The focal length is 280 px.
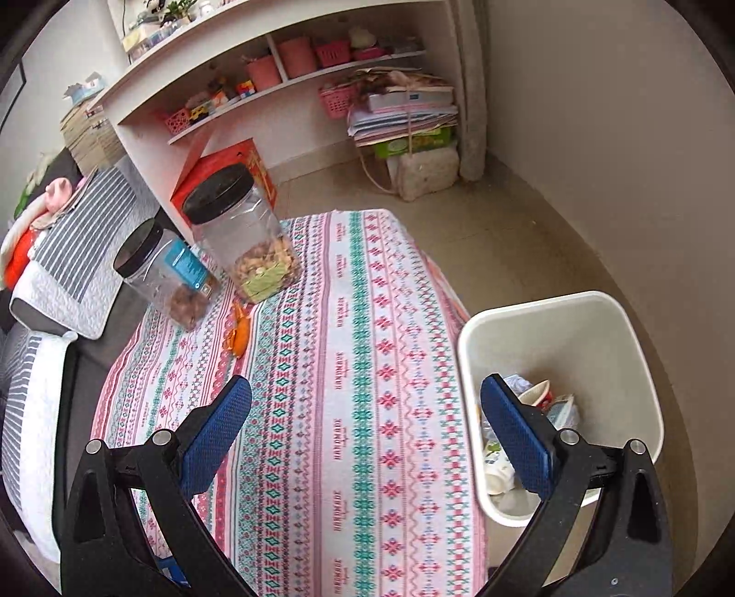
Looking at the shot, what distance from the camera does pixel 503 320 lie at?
0.29 metres

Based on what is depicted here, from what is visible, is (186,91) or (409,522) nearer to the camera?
(409,522)

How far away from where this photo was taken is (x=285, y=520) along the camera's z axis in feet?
0.67

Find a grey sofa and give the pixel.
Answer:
[69,275]

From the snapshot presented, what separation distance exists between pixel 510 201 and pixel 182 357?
3.052 feet

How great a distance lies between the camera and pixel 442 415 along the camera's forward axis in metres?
0.24

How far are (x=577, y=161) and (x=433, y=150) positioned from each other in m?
0.43

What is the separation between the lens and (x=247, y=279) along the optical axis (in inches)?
13.66

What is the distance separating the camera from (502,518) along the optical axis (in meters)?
0.17

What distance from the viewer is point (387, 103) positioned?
65.0 cm

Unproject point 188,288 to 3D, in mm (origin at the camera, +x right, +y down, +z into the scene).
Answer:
(-261, -18, 349)

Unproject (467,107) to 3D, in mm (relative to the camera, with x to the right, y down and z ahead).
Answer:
(280, -547, 627)

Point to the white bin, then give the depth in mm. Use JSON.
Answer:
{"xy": [573, 331], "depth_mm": 311}

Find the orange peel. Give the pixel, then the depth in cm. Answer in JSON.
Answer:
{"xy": [239, 335], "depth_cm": 33.2}

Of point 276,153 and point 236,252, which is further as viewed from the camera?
point 276,153

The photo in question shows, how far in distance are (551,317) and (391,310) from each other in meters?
0.20

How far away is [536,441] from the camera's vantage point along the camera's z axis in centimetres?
6.4

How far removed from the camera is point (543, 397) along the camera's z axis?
36.3 cm

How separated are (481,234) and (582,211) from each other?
297 millimetres

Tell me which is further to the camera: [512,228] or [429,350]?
[512,228]
